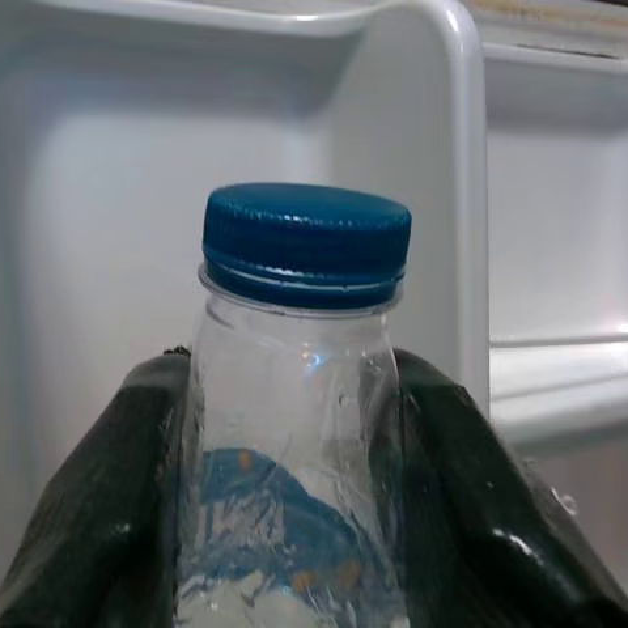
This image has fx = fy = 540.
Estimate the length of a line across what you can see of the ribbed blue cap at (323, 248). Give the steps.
Actual size ≈ 2.8 cm
Opposite edges: (204, 236), (405, 257)
Apparent size = sqrt((405 - 204)^2 + (257 - 236)^2) = 202 px
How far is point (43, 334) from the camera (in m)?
0.15
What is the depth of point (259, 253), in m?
0.07
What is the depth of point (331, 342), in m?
0.07
